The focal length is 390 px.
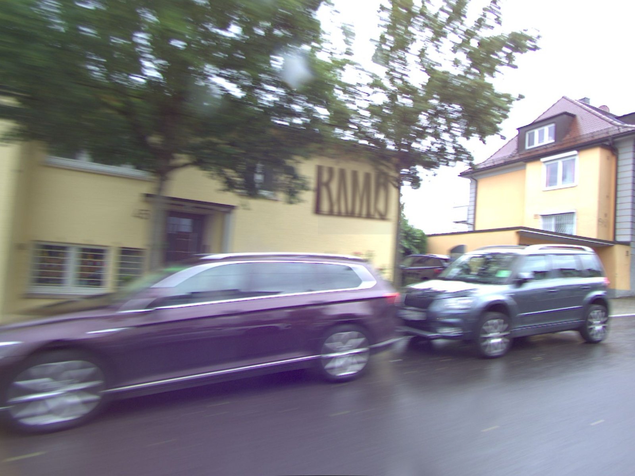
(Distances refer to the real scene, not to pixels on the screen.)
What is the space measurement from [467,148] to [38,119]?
28.5 feet

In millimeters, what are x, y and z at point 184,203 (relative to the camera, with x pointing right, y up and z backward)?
(-3422, 853, -10167)

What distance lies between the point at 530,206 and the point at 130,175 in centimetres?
2041

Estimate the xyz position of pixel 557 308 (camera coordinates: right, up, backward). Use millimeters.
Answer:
(3996, -1123, -6397)

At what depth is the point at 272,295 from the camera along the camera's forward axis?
406 cm

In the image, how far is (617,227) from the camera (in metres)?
18.4

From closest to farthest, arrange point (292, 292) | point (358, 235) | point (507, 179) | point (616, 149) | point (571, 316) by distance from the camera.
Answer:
point (292, 292) < point (571, 316) < point (358, 235) < point (616, 149) < point (507, 179)

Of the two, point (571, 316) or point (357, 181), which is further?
point (357, 181)

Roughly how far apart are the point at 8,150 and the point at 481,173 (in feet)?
83.9

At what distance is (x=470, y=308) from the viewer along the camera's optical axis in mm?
5499

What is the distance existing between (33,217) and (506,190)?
24.2 metres

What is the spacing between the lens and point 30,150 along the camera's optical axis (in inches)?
367

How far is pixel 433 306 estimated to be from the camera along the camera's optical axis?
5792mm

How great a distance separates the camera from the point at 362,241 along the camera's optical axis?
13.3 meters

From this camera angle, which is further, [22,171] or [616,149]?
[616,149]

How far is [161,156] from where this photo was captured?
649 cm

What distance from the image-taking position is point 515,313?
5965 millimetres

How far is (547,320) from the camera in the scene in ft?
20.7

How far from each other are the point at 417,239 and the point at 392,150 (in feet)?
34.5

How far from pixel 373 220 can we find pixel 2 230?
997cm

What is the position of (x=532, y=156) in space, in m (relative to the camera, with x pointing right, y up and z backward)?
(12.15, 4.45, -21.88)

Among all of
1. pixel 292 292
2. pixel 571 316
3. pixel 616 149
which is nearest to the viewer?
pixel 292 292
